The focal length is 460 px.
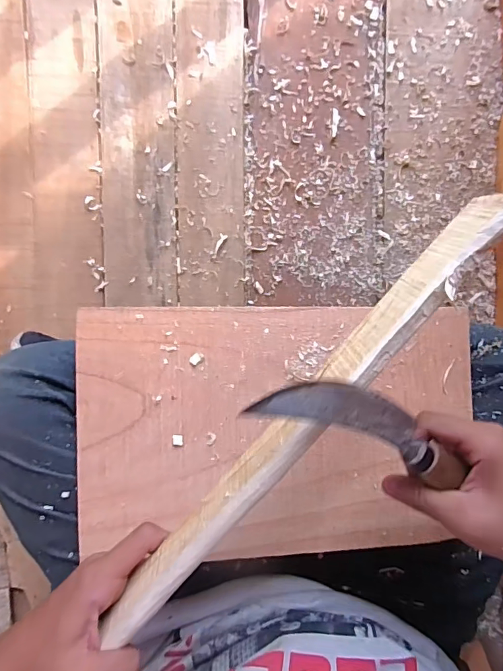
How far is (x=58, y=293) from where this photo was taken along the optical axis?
2.021 ft

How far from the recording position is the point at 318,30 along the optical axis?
613 millimetres

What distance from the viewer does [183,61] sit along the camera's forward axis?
61.5cm

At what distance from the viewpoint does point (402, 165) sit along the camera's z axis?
1.961 feet

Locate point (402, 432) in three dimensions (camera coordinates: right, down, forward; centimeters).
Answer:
(8.8, 5.7, 25.4)

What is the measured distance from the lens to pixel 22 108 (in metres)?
0.62

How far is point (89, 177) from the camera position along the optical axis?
2.013 ft

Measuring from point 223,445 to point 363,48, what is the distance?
54.3cm

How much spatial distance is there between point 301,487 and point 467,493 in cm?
14.3

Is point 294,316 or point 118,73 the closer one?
point 294,316

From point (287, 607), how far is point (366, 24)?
2.244 ft

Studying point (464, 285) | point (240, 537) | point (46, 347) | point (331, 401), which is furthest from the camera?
point (464, 285)

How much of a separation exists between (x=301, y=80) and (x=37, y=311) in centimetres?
44.6

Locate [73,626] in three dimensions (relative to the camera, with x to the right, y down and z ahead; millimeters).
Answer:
(-107, 178, 282)

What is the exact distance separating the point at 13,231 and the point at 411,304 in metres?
0.55

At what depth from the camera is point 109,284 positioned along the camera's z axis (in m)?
0.61

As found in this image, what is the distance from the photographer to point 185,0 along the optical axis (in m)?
0.61

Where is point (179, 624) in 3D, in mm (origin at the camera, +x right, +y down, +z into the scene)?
(-63, 259, 403)

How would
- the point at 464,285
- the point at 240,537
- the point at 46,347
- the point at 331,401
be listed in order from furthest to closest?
the point at 464,285 → the point at 46,347 → the point at 240,537 → the point at 331,401

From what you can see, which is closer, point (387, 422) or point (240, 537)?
point (387, 422)

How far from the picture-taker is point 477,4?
23.71 inches

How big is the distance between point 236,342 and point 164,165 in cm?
33.4
